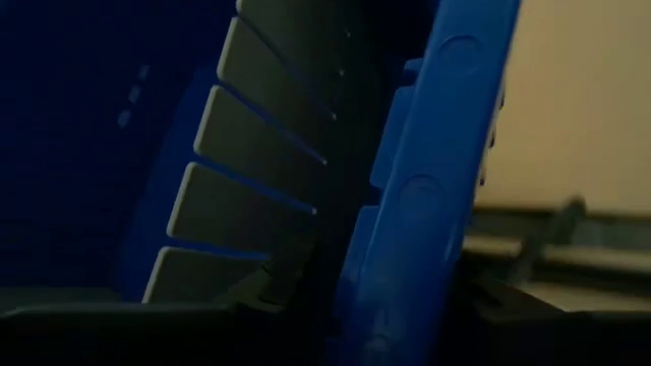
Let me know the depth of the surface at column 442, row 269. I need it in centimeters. 6.7 cm
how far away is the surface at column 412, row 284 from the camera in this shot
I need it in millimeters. 69 mm
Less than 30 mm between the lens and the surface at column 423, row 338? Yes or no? no
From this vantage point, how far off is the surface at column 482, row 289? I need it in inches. 2.6 in
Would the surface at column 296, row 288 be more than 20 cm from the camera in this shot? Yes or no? no
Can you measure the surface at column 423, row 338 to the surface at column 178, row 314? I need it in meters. 0.049 m
